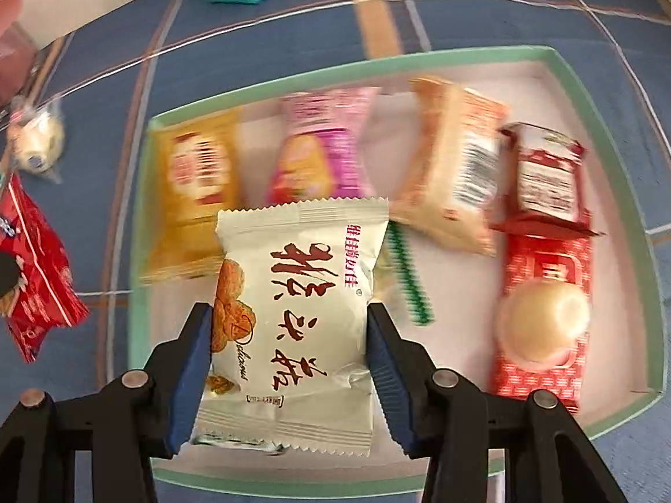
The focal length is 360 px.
### Tell me the width of the white packet @ [294, 286] in the real world.
Best guess: 4.9 centimetres.

### distance camera the white packet @ [294, 286]
I'd estimate 11.2 centimetres.

### Depth estimate for the round pale pastry @ [545, 315], please.
About 11.4 centimetres from the camera.

